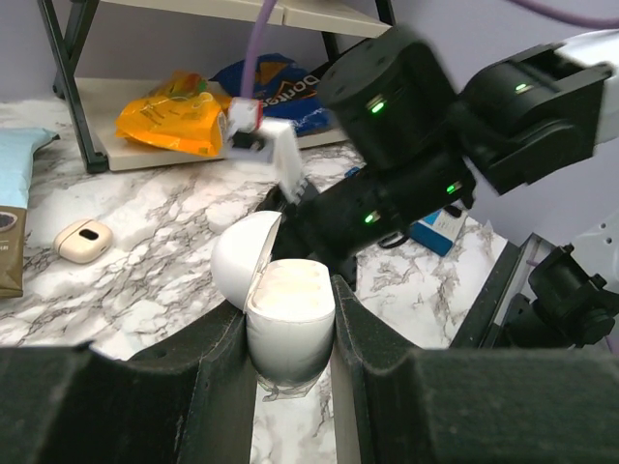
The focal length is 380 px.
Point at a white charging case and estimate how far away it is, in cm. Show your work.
Location: (284, 295)
Opposite edges: (243, 218), (318, 374)
Size in pixels = sqrt((318 - 243)^2 + (374 - 218)^2) = 173 px
True size ≈ 4.9 cm
Depth = focal length * true size / size in pixels = 380 * 4.9 / 173 = 10.8 cm
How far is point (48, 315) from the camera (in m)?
0.344
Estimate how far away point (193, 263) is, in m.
0.441
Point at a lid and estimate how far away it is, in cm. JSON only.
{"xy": [242, 250], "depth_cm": 10.1}
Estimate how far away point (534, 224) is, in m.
0.715
